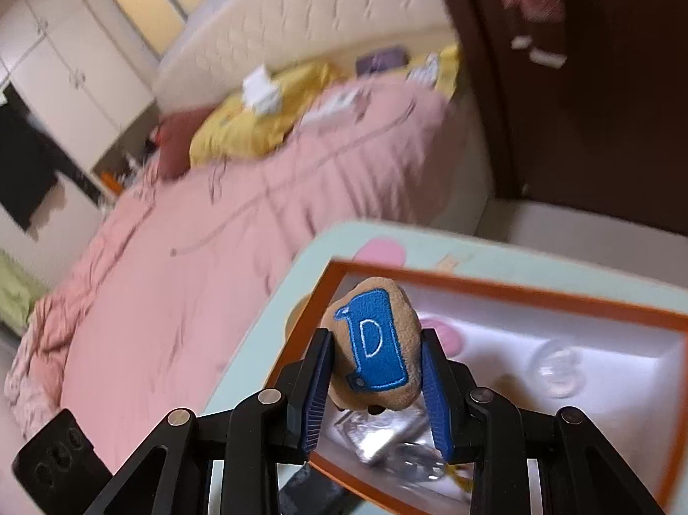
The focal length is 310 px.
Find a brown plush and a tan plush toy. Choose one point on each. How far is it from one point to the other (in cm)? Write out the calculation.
Brown plush: pixel (399, 398), depth ≈ 10.7 cm
Tan plush toy: pixel (374, 323), depth ≈ 11.5 cm
Difference across the image ≈ 2.9 cm
Depth difference = 11.5 - 10.7 = 0.8 cm
Total distance = √(difference across the image² + depth difference²) = √(2.9² + 0.8²) = 3.0 cm
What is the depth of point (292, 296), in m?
0.347
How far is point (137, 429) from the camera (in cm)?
43.4
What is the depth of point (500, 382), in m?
0.196
